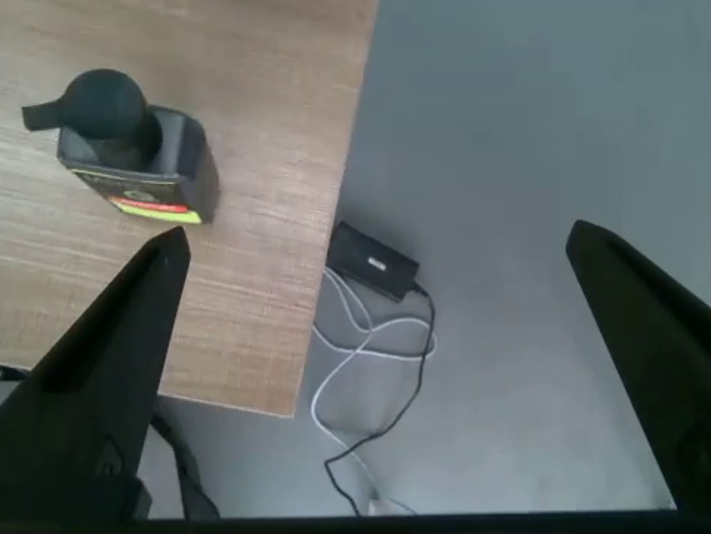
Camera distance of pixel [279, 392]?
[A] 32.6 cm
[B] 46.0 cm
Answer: [A]
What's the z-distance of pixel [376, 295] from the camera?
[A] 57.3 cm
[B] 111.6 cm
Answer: [B]
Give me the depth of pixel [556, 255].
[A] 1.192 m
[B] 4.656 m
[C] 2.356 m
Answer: [A]
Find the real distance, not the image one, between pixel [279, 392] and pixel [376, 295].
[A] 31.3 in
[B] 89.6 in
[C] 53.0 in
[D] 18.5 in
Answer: [A]
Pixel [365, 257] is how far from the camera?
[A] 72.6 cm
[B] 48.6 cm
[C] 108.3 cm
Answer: [C]
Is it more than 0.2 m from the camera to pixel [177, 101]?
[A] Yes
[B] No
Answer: [A]
